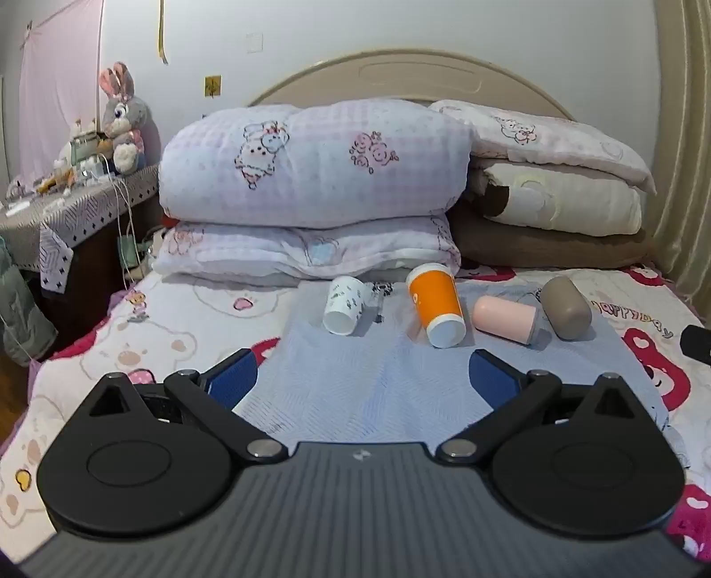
Before I do anything, I need to know how wide the orange cup is. Roughly is fine.

Approx. 3 in

In this image, which is closer: the patterned sheet at 196,323 or the pink cylinder?

The pink cylinder

Where along the depth axis is the orange cup, counting from the camera? Roughly is fine.

Approx. 21 in

